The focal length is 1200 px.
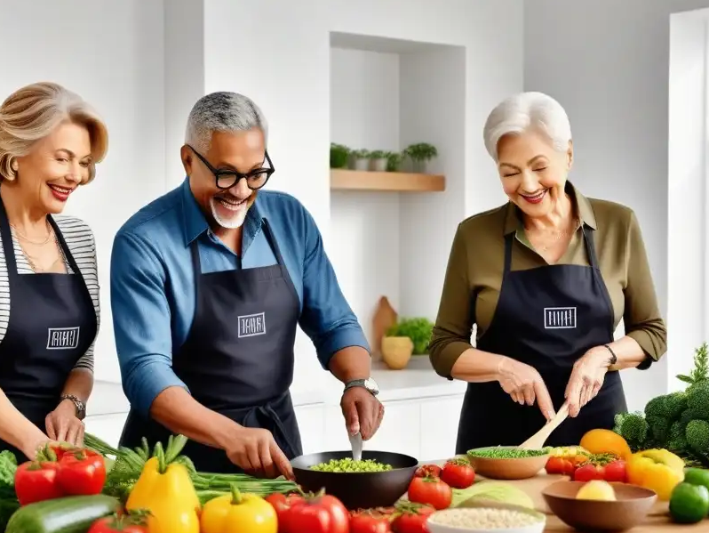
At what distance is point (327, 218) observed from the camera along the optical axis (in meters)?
4.94

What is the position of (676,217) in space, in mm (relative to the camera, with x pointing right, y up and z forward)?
(1297, 196, 4849)

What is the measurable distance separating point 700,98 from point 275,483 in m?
3.36

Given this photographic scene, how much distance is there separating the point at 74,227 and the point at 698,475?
4.89 feet

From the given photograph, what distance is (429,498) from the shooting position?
6.87ft

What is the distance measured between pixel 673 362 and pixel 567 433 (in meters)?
2.06

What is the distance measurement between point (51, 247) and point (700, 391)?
146 cm

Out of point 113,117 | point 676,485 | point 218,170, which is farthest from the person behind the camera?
point 113,117

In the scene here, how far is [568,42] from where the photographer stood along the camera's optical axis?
534cm

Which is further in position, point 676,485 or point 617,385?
point 617,385

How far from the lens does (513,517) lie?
184 cm

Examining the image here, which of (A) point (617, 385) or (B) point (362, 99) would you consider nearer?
(A) point (617, 385)

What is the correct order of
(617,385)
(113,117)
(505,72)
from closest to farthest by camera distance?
(617,385)
(113,117)
(505,72)

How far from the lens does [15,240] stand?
2.62 meters

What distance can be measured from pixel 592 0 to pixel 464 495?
3483mm

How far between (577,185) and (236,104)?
9.83ft

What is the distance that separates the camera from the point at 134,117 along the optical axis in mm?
4745

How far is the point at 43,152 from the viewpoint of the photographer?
2554 millimetres

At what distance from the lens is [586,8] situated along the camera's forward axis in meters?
5.22

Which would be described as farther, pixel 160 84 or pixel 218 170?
pixel 160 84

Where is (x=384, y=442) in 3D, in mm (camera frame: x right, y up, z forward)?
(117, -693, 4702)

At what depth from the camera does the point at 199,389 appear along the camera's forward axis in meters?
2.64

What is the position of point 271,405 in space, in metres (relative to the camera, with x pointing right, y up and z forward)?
(-0.19, -0.32, 2.74)
